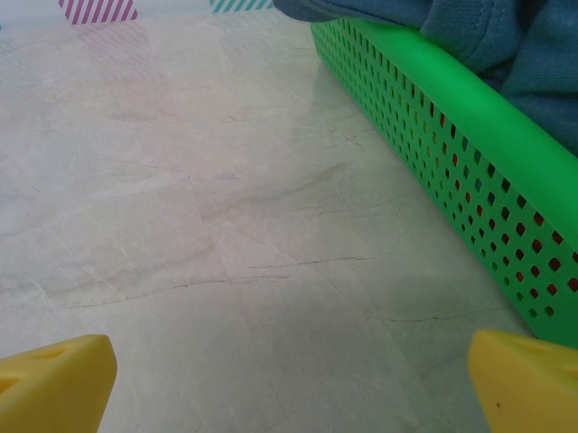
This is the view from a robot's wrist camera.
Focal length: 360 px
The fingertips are 6.4 cm off the tabletop.
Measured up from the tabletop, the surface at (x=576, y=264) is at 6.1 cm.
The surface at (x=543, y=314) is 2.5 cm above the tabletop.
